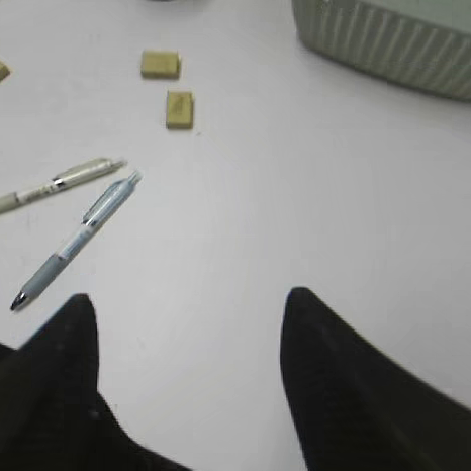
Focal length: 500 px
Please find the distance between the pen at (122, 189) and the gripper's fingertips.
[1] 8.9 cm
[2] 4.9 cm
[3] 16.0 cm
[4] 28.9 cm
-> 4
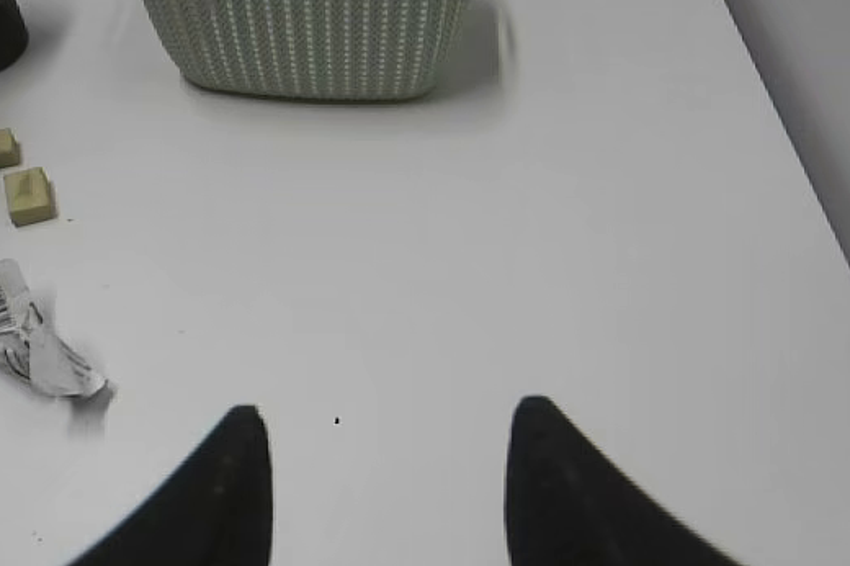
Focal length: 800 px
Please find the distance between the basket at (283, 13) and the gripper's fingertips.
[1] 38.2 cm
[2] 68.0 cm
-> 1
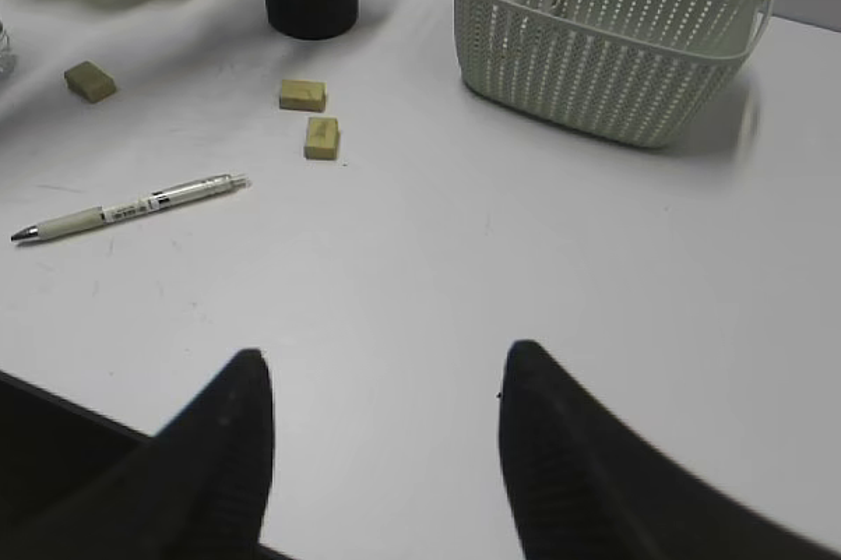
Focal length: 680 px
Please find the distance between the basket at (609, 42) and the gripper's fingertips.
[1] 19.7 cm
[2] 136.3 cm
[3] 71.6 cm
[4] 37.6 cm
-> 4
